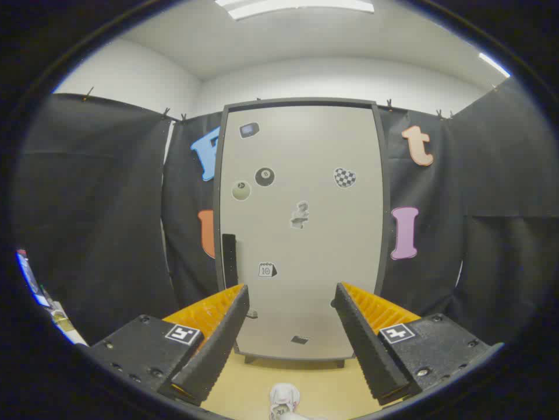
Work out how far the surface at 191,247 is from the camera's viewpoint.
=> 1065 millimeters
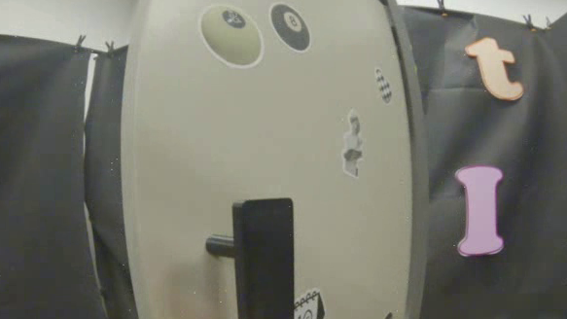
Work out how far the surface at 99,167 is from the camera's viewpoint.
=> 1090 millimeters
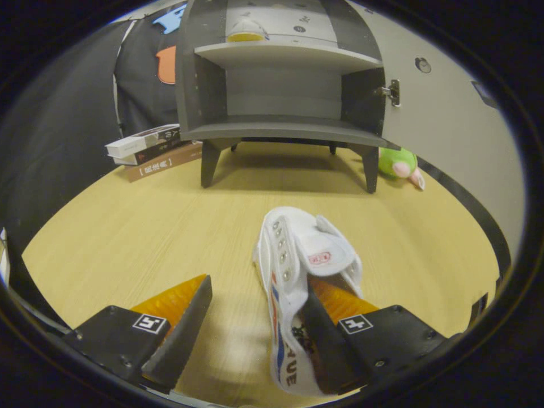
Work out how far the green plush toy at 400,164 is from the camera's viewpoint.
=> 378 millimeters
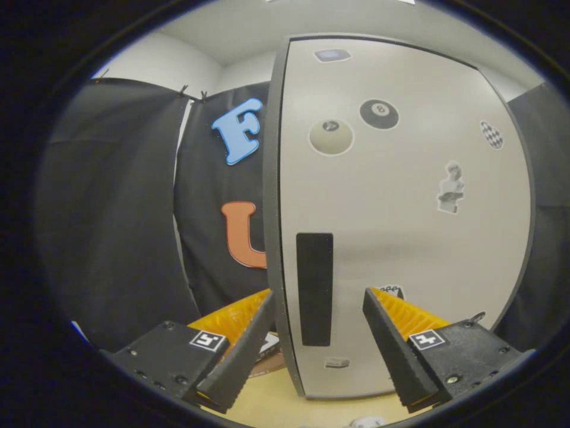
Work out how far the surface at 210,321 is from the camera's viewpoint.
=> 95 millimeters
